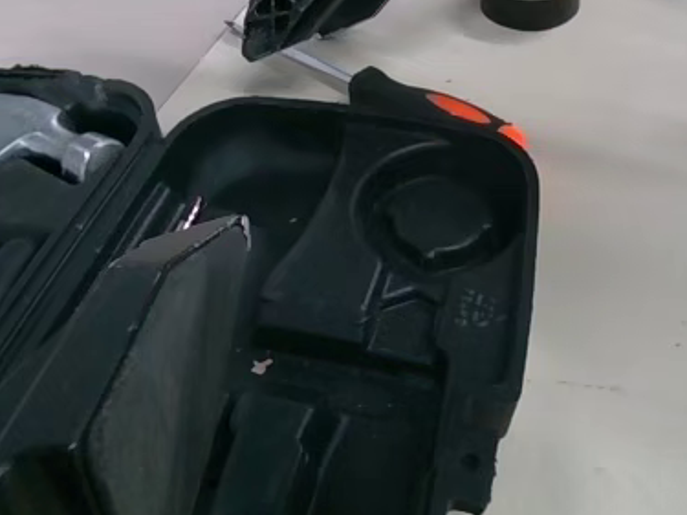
| measured depth of the point at (28, 175) | 28.5 cm |
| the point at (136, 103) range from camera | 29.8 cm |
| Euclidean the point at (235, 180)–the point at (28, 175) | 7.5 cm |
| depth of the point at (206, 250) | 9.0 cm |
| depth reading for the point at (587, 446) | 23.5 cm |
| the point at (493, 184) camera range | 26.0 cm |
| the point at (235, 180) vs the point at (466, 26) nearer camera | the point at (235, 180) |
